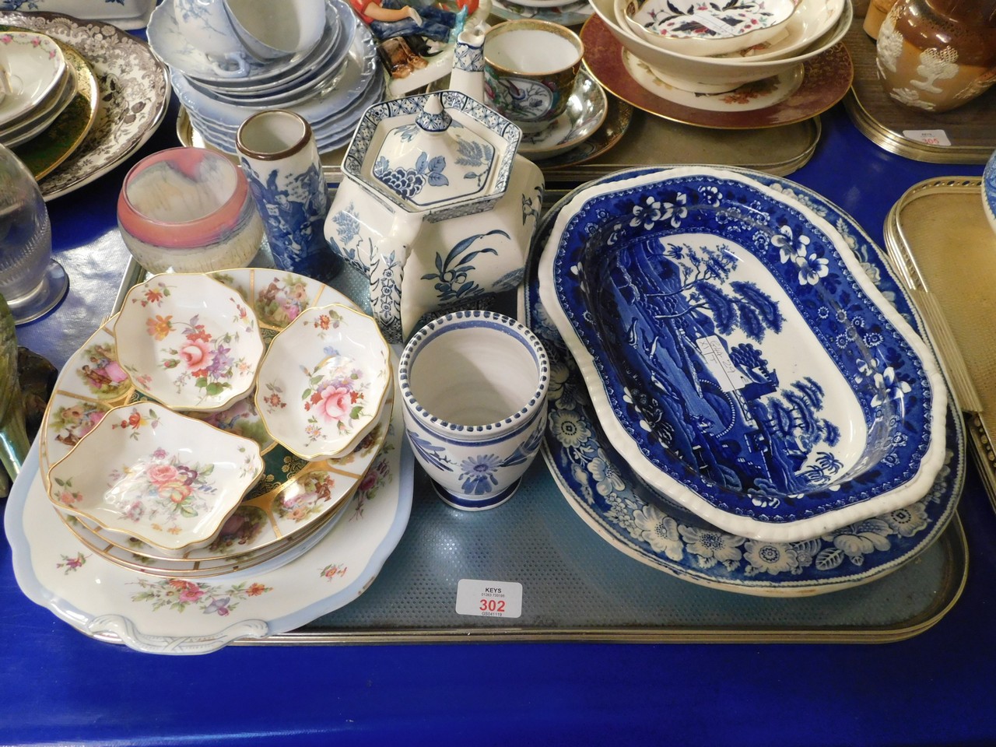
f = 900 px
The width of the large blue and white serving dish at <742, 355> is 20.7 cm.
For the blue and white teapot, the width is 15.2 cm.
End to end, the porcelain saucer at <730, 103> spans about 21.6 cm.
